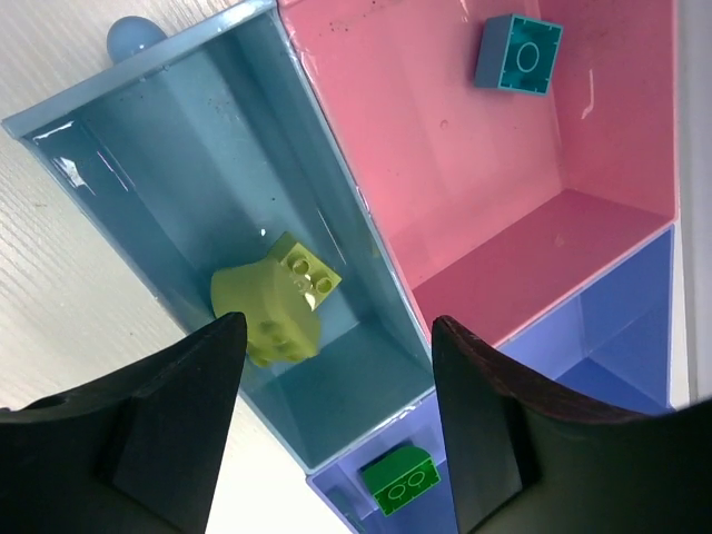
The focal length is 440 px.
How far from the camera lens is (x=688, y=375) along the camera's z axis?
1.505 ft

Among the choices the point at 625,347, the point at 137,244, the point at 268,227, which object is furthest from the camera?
the point at 625,347

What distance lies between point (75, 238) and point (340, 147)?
125mm

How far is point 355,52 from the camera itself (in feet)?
0.644

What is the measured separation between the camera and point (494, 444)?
8.2cm

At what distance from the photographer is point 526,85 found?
8.43 inches

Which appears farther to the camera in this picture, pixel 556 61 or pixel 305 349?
pixel 556 61

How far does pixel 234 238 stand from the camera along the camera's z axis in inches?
8.16

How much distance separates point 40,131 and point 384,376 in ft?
0.548

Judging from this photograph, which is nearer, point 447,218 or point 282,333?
point 282,333

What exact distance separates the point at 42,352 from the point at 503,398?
206 millimetres

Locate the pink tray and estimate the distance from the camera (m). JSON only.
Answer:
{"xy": [445, 156], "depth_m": 0.234}

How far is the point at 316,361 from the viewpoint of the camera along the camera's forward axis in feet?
0.802

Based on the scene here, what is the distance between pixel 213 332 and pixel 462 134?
0.174 metres

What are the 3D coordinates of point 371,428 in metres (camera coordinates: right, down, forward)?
(0.009, 0.069, 0.194)

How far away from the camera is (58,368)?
201 millimetres

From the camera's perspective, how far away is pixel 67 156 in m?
0.126

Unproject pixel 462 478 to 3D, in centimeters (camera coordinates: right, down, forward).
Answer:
(2.7, 5.0, 10.6)

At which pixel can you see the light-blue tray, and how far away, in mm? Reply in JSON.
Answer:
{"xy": [168, 146], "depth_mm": 181}
